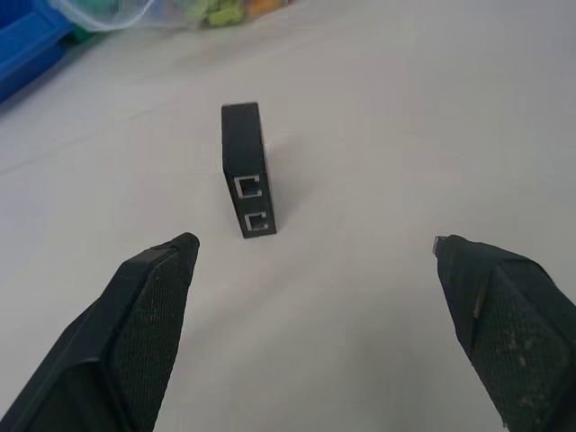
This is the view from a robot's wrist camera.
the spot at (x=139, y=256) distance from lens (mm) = 81
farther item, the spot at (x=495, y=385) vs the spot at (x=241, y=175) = spot at (x=241, y=175)
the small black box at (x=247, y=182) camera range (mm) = 172
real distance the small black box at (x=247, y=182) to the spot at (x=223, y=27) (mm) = 257
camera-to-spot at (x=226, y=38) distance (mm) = 341
